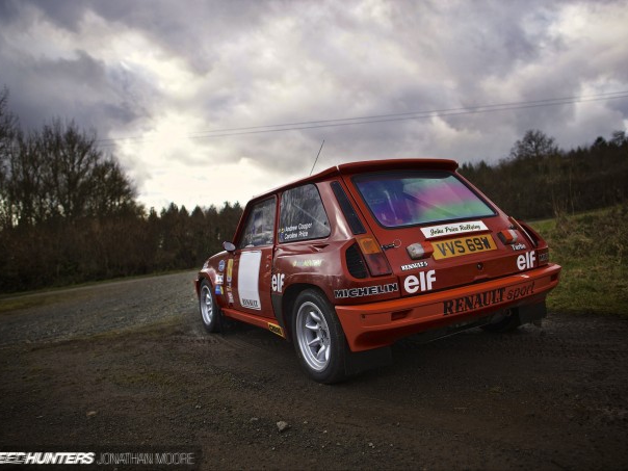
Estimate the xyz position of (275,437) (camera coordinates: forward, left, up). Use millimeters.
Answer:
(2512, 238, -1240)

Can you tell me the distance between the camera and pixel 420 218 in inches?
124

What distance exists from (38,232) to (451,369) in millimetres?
24341

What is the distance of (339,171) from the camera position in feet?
10.6

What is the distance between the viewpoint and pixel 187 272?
18970 millimetres

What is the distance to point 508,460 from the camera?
194 cm

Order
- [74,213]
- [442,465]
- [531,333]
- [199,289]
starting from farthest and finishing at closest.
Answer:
1. [74,213]
2. [199,289]
3. [531,333]
4. [442,465]

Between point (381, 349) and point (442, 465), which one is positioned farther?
point (381, 349)

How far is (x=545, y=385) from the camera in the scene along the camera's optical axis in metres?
2.66

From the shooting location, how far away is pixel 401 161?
3.38m

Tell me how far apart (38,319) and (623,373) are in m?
10.5

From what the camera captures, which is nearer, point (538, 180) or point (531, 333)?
point (531, 333)

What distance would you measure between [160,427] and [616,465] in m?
2.61

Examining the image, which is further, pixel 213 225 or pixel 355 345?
pixel 213 225

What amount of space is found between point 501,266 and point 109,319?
721cm

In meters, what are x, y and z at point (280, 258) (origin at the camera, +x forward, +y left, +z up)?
(3.65, 0.30, -0.21)

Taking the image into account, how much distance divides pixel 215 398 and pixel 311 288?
115 centimetres

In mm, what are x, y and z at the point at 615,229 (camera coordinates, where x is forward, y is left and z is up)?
(7349, -5522, 113)

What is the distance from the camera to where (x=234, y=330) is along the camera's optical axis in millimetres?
5530

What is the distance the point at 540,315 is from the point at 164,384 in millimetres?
3347

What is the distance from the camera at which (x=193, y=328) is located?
600 centimetres

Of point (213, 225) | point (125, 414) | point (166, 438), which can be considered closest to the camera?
point (166, 438)

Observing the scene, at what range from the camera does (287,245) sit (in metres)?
3.64
